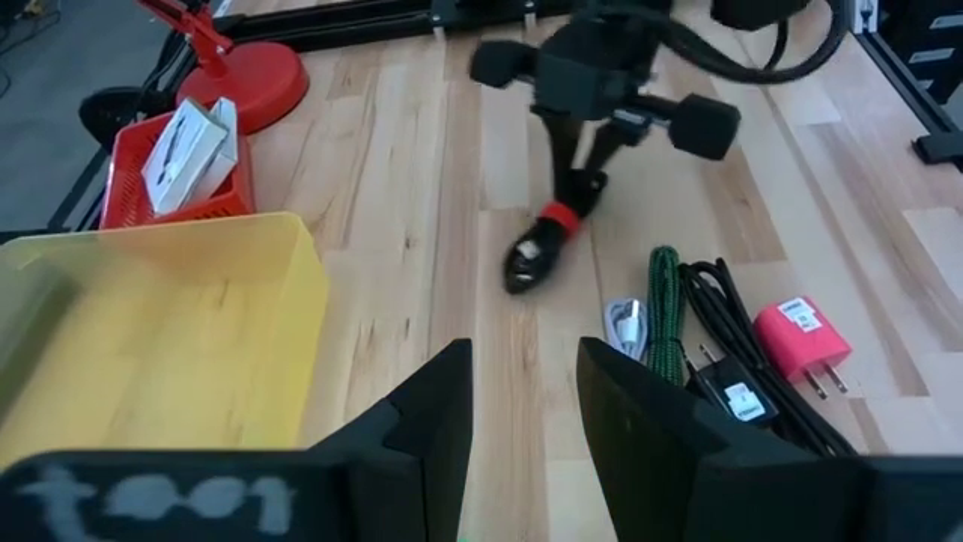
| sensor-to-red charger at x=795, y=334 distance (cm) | 27.7 |
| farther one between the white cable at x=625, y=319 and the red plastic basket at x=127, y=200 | red plastic basket |
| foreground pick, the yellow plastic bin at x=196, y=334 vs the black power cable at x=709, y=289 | black power cable |
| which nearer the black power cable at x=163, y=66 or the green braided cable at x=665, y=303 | green braided cable |
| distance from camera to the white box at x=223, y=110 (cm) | 42.5 |
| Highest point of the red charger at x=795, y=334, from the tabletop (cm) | 3.4 |
